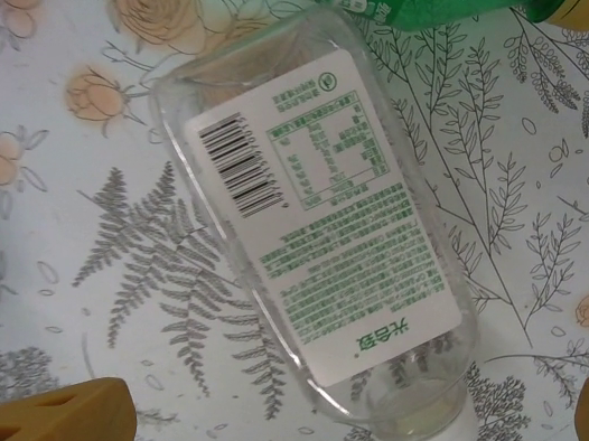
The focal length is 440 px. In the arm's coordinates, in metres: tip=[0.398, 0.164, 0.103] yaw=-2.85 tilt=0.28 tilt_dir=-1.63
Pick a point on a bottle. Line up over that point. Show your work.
Bottle: pixel (329, 263)
Spot straight below the gripper: (340, 317)
Gap right in the picture ≈ -0.003 m
Gap up in the picture ≈ 0.018 m
Picture right, in the arm's axes = (cos(yaw), sin(yaw)) = (cos(-2.85), sin(-2.85)) = (-0.958, -0.287)
Picture up, in the arm's axes = (-sin(yaw), cos(yaw)) = (0.287, -0.958)
Move = gap right × picture right + gap up × picture up = -0.003 × (-0.958, -0.287) + 0.018 × (0.287, -0.958) = (0.008, -0.016) m
Goal = tip + move = (0.398, 0.164) + (0.008, -0.016) = (0.406, 0.148) m
Distance to move = √(0.008² + (-0.016)²) = 0.018 m
Lined up already (within 0.02 m)? 0.018 < 0.02, so yes
